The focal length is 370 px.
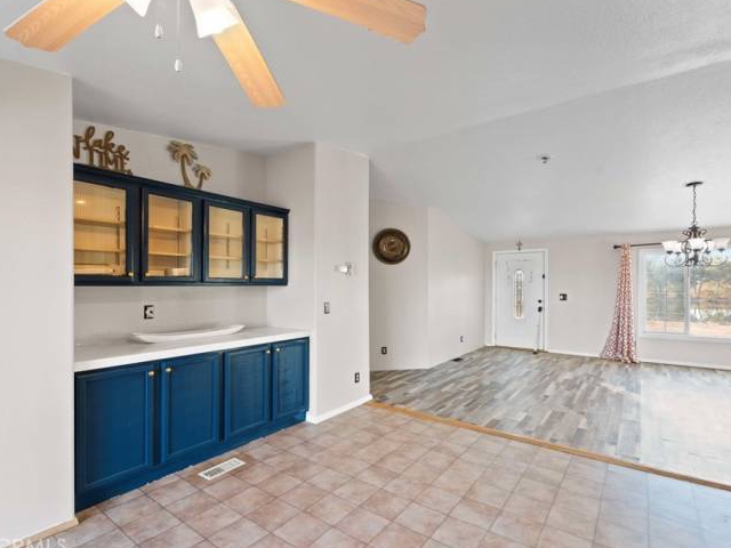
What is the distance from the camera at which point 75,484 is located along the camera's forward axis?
2.17 m

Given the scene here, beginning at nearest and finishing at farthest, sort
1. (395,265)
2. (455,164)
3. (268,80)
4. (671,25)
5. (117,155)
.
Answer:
(268,80), (671,25), (117,155), (455,164), (395,265)

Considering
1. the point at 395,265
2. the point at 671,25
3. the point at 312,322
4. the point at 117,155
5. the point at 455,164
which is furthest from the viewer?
the point at 395,265

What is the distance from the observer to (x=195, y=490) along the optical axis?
2430 millimetres

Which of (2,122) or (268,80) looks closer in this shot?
(268,80)

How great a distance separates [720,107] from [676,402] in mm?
3168

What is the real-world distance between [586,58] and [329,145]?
7.27 feet

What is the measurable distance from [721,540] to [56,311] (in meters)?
3.79

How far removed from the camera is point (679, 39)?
2.01 meters

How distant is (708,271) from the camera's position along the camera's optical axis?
6.00m

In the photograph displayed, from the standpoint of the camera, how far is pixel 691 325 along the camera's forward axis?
6074 millimetres

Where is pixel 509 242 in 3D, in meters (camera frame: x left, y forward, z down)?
(-2.92, 7.48, -0.63)

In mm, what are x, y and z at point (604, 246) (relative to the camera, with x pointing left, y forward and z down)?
(-4295, 6640, -500)

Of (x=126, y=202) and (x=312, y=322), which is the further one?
(x=312, y=322)

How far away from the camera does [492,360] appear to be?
6.36 meters

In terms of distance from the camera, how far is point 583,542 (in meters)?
1.93

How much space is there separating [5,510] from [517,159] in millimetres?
4730

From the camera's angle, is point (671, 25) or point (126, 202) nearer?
point (671, 25)

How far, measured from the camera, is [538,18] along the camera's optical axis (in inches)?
71.2

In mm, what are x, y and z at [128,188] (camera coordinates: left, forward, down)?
(1637, 2584, -588)

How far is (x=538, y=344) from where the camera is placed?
7.17m

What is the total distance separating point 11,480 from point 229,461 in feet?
4.04

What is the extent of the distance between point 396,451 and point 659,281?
237 inches
